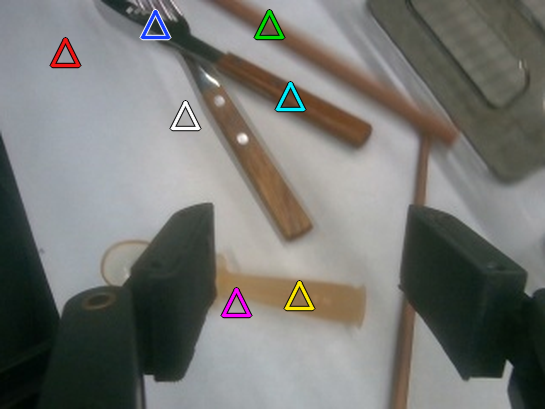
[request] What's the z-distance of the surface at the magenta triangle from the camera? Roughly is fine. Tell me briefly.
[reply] The surface at the magenta triangle sits about 190 millimeters away.
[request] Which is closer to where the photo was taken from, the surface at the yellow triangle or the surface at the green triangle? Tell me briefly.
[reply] The surface at the yellow triangle is the nearer one.
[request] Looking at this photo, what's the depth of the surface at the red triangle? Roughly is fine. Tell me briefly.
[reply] I'd estimate 234 millimeters.
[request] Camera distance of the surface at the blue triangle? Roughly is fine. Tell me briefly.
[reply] 231 millimeters.
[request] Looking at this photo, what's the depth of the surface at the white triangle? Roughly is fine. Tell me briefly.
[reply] Depth: 220 millimeters.
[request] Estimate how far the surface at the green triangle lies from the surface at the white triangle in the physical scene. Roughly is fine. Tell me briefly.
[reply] roughly 83 millimeters
